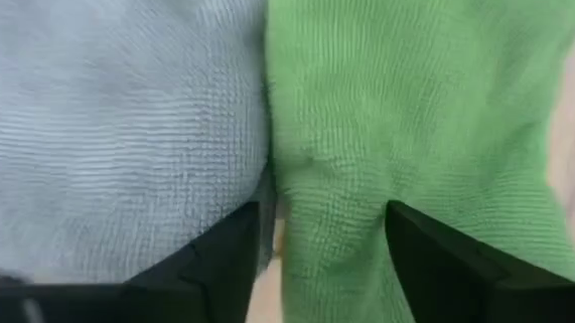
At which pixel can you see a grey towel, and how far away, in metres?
(111, 108), 0.091 metres

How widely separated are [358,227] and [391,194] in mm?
17

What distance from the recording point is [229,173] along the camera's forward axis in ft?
0.29

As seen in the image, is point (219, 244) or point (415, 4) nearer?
point (219, 244)

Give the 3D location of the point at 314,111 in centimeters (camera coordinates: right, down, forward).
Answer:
(0.8, -1.5, 9.8)

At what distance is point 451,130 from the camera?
0.12m

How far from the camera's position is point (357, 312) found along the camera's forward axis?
10.4cm

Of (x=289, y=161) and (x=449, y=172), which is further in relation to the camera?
(x=449, y=172)

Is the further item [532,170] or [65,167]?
[532,170]

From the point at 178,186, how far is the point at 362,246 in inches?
2.29

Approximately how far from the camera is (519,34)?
5.20 inches

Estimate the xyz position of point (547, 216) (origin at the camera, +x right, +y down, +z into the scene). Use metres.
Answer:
(0.091, 0.019, 0.110)

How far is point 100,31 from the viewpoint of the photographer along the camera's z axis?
0.09 meters

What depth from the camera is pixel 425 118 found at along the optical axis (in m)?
0.12

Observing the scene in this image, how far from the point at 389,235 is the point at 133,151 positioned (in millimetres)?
80

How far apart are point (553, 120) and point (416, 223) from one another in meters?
0.15

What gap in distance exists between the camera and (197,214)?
0.09 metres

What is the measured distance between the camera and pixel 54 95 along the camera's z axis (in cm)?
9.2
